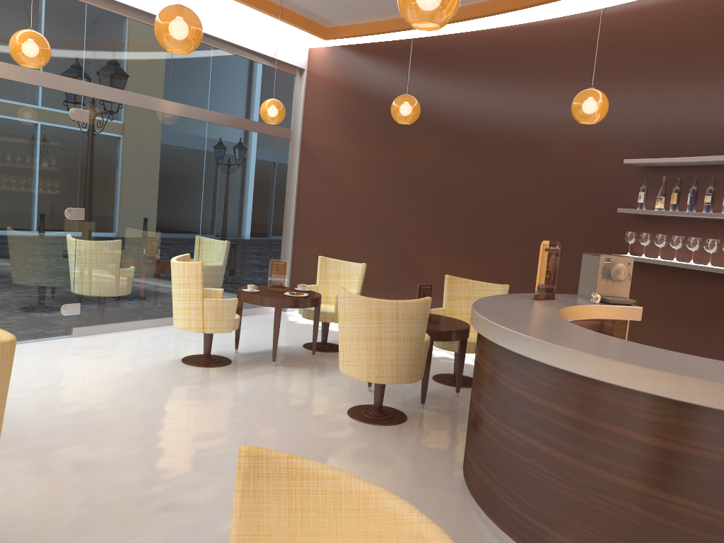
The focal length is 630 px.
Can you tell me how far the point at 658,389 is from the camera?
2.44m

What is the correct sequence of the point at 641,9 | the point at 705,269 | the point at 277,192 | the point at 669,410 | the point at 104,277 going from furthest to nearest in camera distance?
the point at 277,192 → the point at 104,277 → the point at 641,9 → the point at 705,269 → the point at 669,410

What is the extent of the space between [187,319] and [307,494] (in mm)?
4515

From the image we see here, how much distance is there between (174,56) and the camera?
718 centimetres

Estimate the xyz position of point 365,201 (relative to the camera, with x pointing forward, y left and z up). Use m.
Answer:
(8.40, -0.05, 0.94)

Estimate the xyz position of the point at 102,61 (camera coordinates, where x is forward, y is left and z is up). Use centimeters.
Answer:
(647, 268, 217)

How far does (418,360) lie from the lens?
4704 millimetres

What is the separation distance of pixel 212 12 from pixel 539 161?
419 centimetres

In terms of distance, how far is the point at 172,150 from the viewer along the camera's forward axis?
732 cm

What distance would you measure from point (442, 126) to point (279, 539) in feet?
22.0

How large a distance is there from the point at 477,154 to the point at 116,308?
448 centimetres

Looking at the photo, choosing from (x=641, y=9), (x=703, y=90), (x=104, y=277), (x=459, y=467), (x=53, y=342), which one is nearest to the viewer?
(x=459, y=467)

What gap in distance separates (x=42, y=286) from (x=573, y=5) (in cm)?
609

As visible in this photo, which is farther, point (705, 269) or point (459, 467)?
point (705, 269)

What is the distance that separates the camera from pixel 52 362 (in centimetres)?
563

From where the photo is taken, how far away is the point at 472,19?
7111 millimetres

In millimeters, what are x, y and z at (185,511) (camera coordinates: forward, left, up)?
(3216, 905, -1231)

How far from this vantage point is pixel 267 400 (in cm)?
511

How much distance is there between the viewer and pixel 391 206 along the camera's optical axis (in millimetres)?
8159

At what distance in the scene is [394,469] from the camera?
156 inches

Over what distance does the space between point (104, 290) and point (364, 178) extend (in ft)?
11.7

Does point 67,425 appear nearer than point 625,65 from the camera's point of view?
Yes

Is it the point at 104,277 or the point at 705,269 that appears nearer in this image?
the point at 705,269
